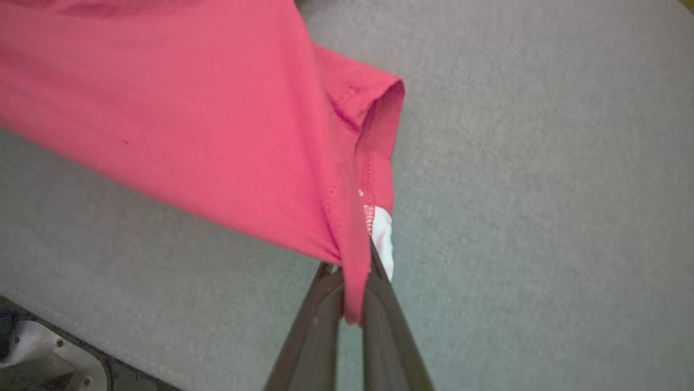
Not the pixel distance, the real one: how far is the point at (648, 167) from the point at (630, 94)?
6.6 centimetres.
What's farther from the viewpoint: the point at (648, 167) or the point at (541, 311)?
The point at (648, 167).
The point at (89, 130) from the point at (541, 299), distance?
29.0 centimetres.
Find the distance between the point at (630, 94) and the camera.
21.5 centimetres.
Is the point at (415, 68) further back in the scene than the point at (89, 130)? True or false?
True.
